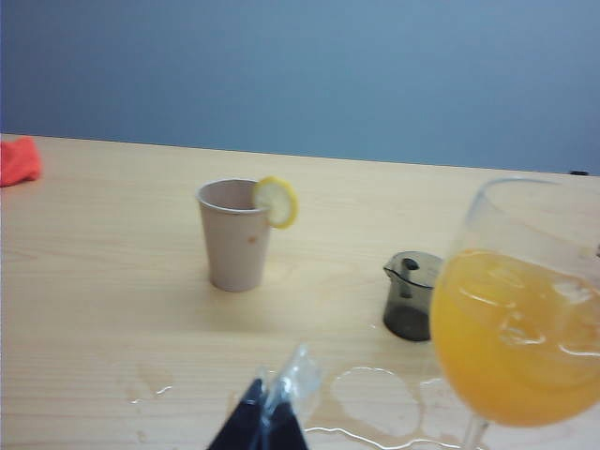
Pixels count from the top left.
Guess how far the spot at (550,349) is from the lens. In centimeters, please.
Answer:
roughly 15.1 centimeters
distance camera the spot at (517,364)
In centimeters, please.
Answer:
roughly 15.5 centimeters
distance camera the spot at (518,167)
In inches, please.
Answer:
roughly 33.2 inches
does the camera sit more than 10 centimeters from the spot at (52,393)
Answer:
yes
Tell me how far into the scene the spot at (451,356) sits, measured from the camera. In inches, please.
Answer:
roughly 7.0 inches
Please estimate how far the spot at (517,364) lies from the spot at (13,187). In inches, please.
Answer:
roughly 24.7 inches
